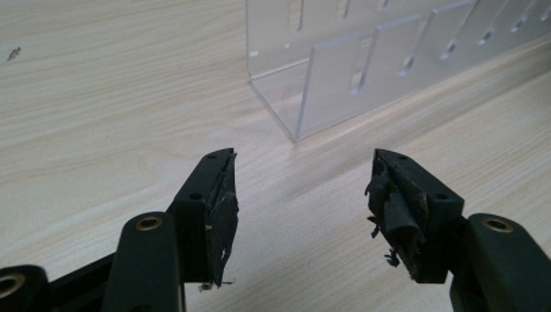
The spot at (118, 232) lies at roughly 5.8 inches from the camera.
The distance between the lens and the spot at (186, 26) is 10.0 inches.
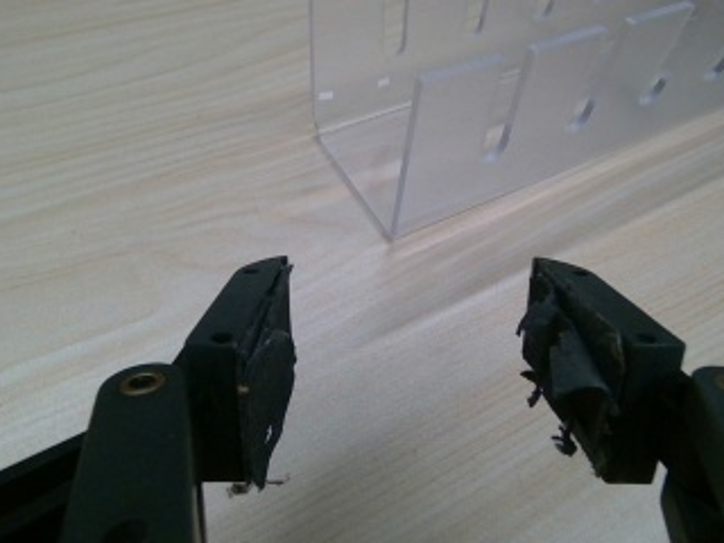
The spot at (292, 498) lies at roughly 5.2 inches from the camera.
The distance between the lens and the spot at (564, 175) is 8.2 inches.
